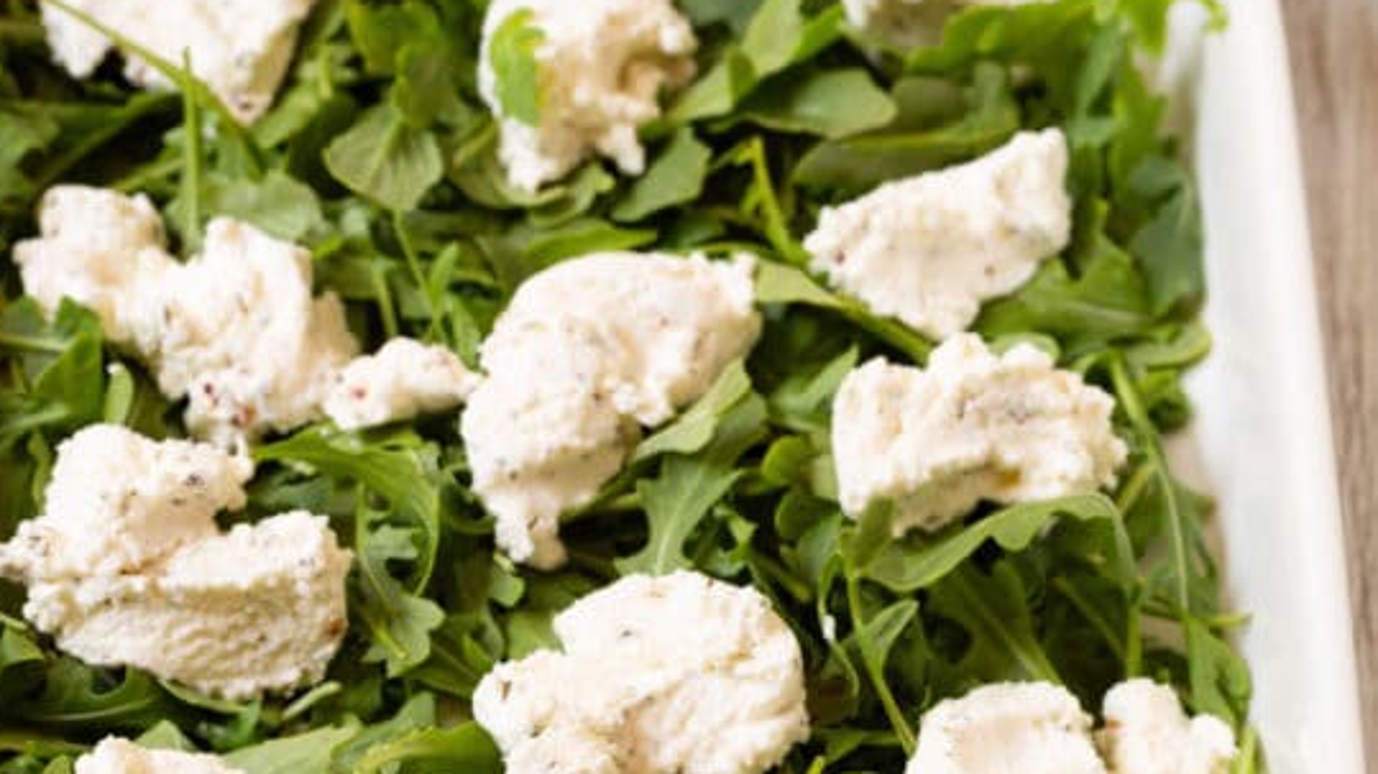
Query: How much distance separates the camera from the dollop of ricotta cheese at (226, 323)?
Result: 88.9 centimeters
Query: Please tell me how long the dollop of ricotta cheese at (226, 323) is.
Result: 8.2 centimeters
